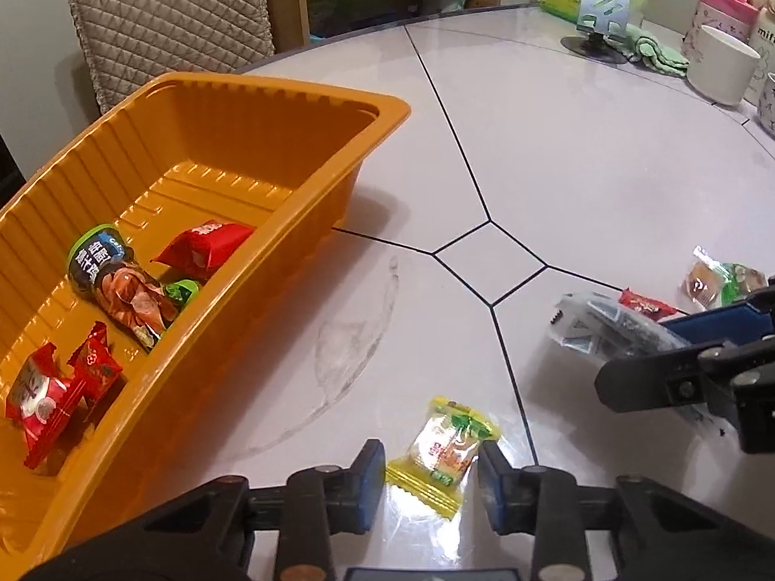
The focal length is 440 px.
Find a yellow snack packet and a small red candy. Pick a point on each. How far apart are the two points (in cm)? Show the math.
Yellow snack packet: at (432, 468), depth ≈ 16.7 cm
Small red candy: at (206, 247), depth ≈ 18.7 cm
Difference in the image plane ≈ 14.3 cm
Depth difference = 18.7 − 16.7 = 2.0 cm
Distance = √(difference in the image plane² + depth difference²) = √(14.3² + 2.0²) = 14.4 cm
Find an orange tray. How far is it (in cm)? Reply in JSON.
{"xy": [268, 153], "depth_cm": 24.7}
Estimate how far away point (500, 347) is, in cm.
20.7
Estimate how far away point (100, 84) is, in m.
0.604
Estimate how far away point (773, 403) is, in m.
0.080
